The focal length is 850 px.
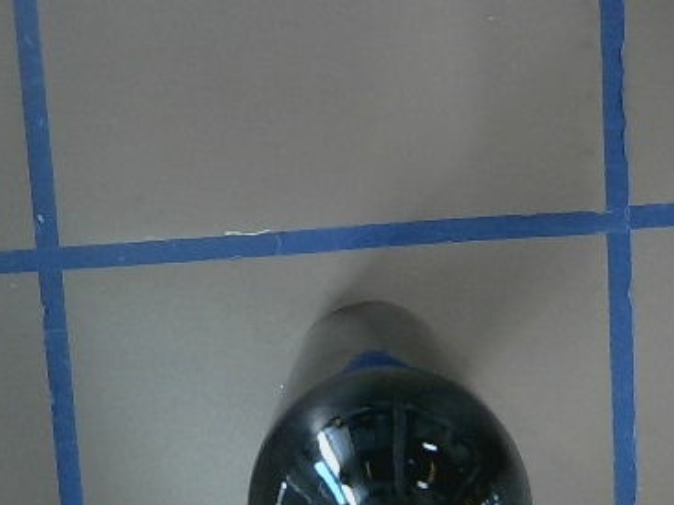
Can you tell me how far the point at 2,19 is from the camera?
0.357m

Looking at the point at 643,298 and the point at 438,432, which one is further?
the point at 643,298

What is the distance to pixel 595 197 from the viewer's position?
357 mm

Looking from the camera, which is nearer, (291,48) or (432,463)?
(432,463)

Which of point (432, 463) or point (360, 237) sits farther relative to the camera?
point (360, 237)

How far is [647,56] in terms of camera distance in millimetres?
351

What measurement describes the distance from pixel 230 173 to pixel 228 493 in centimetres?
14.0

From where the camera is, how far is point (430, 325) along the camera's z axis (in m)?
0.364

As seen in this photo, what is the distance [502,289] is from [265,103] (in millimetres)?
127

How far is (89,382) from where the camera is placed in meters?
0.370

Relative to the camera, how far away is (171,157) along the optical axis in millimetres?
360

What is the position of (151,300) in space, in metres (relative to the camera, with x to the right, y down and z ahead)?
(-0.080, 0.021, 0.366)

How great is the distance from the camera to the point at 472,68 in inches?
13.90

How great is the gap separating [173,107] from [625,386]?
0.743ft

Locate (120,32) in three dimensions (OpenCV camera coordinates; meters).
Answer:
(-0.091, -0.092, 0.356)

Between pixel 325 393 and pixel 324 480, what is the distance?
0.081 feet

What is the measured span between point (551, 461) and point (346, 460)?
0.642ft

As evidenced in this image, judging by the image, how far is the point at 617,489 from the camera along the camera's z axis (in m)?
0.368

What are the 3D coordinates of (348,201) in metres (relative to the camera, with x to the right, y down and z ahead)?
(0.005, -0.022, 0.360)

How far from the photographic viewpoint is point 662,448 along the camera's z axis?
1.201 ft

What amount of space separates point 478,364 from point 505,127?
0.101 m
